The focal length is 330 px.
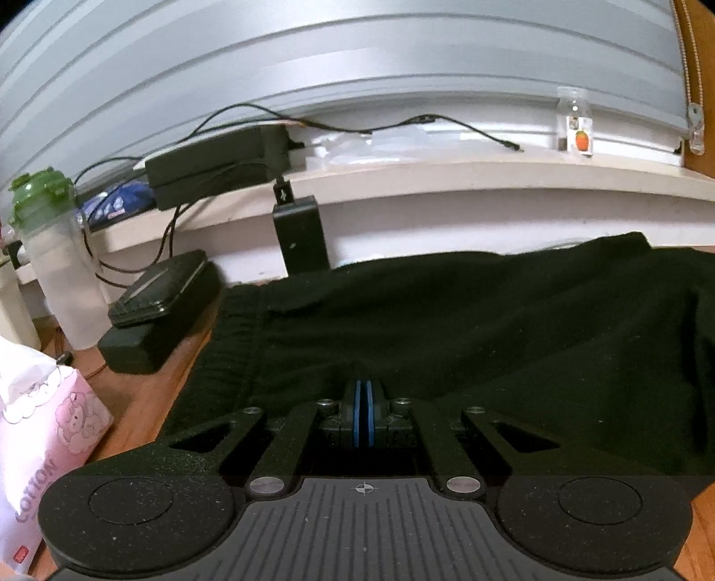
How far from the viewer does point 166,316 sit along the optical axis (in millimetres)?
253

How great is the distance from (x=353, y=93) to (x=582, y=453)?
390mm

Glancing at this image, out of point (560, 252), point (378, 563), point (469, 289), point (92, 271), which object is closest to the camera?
point (378, 563)

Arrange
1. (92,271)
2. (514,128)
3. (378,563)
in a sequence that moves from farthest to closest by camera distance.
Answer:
(514,128), (92,271), (378,563)

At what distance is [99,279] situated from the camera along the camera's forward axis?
0.314 metres

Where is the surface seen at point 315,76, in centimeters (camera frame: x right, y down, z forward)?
(-5.8, -26.6, 31.8)

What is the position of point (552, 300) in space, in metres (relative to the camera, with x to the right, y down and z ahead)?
(0.125, -0.004, 0.199)

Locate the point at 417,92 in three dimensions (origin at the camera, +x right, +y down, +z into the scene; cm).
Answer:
(6.0, -24.6, 32.4)

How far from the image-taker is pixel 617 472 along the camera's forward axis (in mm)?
50

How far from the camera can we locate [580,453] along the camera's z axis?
60 mm

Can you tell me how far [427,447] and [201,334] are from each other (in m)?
0.273

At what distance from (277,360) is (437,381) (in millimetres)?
83

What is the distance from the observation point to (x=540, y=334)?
175 millimetres

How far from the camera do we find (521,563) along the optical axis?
0.113 ft

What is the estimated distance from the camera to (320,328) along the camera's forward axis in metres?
0.191

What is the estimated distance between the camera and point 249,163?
271mm

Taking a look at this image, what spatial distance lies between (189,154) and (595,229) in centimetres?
46.2

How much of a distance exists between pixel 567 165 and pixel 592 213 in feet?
0.336

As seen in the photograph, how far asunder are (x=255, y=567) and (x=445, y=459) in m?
0.047

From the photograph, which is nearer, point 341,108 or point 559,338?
point 559,338

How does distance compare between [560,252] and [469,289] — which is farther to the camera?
[560,252]

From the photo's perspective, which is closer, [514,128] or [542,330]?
[542,330]

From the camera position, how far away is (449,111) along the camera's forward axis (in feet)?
1.133
